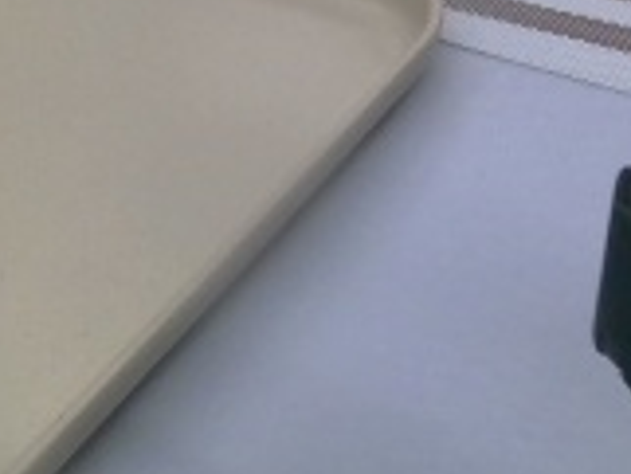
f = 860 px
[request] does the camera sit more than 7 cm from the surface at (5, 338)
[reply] Yes
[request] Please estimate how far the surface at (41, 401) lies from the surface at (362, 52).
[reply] Roughly 11.3 cm
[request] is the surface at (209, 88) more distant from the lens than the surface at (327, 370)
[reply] Yes
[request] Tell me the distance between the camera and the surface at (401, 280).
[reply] Roughly 16.3 cm
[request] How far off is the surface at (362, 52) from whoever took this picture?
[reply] Roughly 20.6 cm
